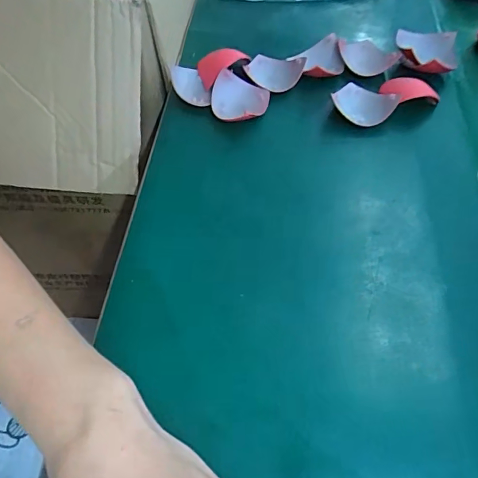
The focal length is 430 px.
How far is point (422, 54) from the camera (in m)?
0.454
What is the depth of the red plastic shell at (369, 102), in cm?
42.3
